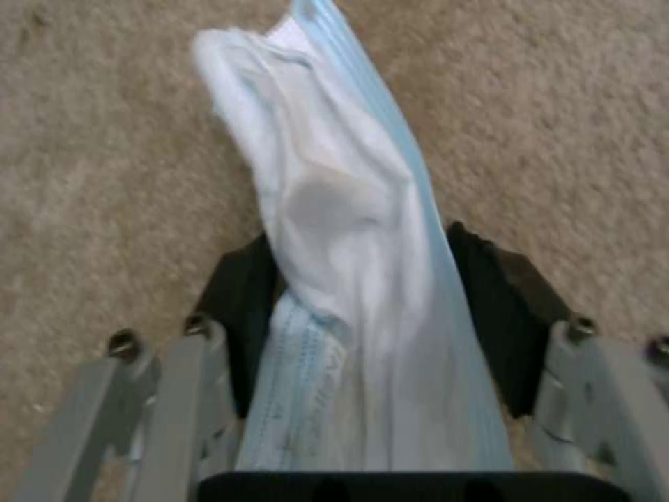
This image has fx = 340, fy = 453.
### Estimate the camera's range to the white-and-blue face mask at pixel (348,279).
A. 14 inches B. 26 inches C. 5 inches D. 8 inches
C

### Estimate the camera's range to the spot at (18,85).
A. 3 inches B. 6 inches
B

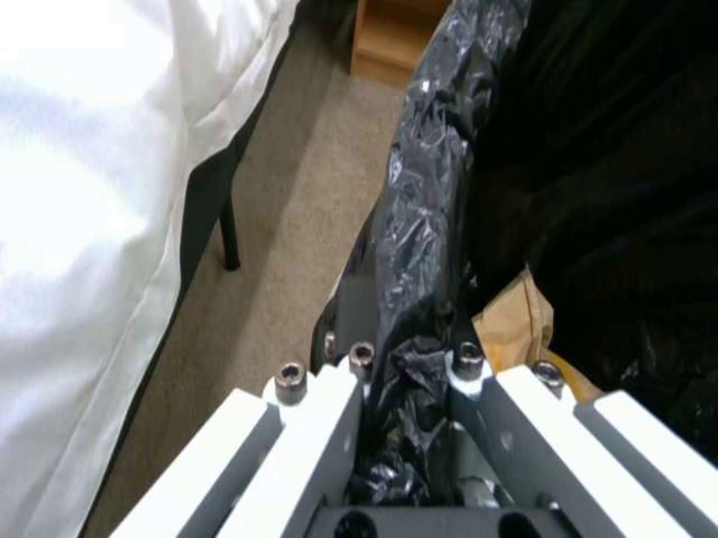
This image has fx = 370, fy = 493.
### Estimate the camera's range to the spot at (483,392).
A. 4 inches B. 7 inches C. 5 inches
A

### Estimate the camera's range to the spot at (537,263).
A. 6 inches B. 4 inches C. 9 inches
C

